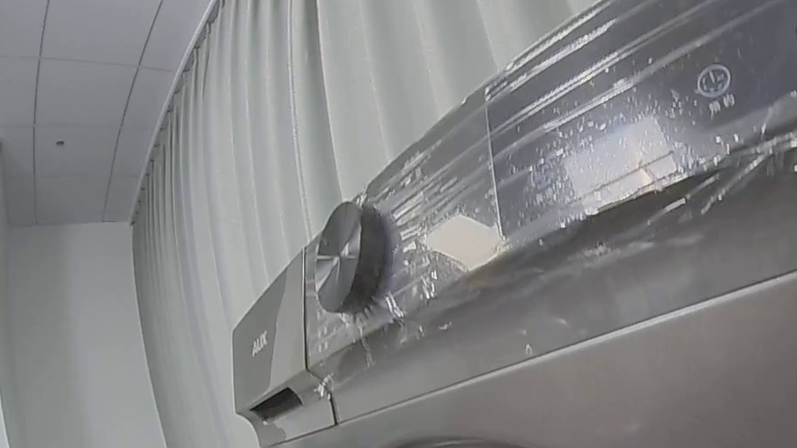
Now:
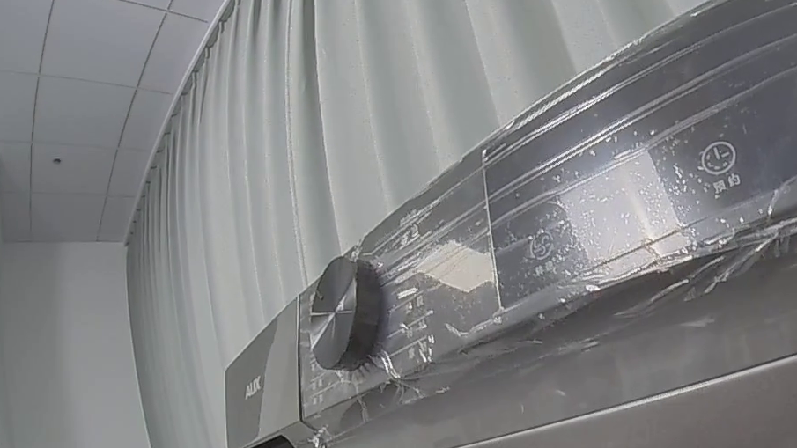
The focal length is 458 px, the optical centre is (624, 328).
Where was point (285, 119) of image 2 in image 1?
[288, 89]
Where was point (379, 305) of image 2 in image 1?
[382, 247]
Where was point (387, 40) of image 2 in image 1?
[388, 7]
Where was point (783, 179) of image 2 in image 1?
[776, 98]
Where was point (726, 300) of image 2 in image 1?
[721, 220]
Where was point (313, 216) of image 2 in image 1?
[317, 181]
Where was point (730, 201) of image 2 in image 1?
[725, 120]
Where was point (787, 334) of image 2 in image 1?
[782, 252]
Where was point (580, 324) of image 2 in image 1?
[579, 249]
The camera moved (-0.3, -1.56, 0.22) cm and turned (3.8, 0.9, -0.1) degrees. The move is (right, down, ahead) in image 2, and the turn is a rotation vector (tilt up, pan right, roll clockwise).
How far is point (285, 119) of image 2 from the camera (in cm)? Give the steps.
Match in image 1: (288, 89)
Lens distortion: too large to triangulate
Depth ≈ 118.6 cm
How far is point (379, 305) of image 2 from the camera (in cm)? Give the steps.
Match in image 1: (382, 247)
Lens distortion: too large to triangulate
Depth ≈ 20.9 cm
